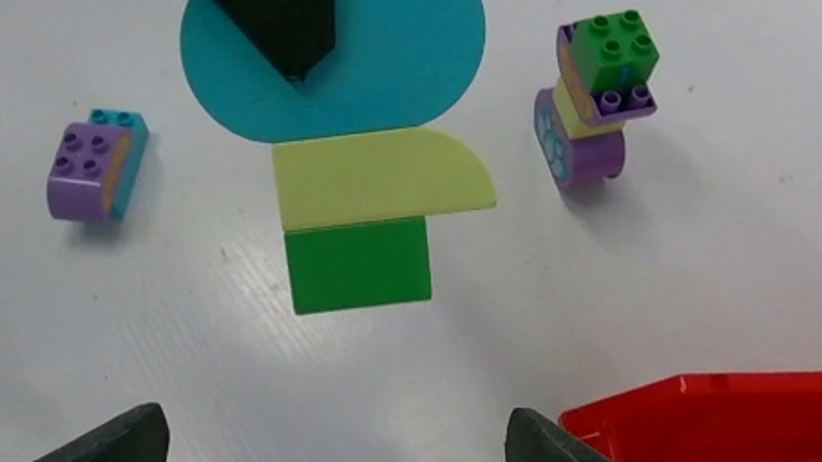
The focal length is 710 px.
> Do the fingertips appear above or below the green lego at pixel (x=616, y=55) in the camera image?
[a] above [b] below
b
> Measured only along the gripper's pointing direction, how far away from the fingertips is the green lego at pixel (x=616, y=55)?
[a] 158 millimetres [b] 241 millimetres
b
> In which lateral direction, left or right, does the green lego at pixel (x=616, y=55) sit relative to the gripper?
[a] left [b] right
b
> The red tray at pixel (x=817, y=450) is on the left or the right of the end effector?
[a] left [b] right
b
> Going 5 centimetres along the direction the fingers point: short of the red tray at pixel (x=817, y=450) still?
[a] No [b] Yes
b
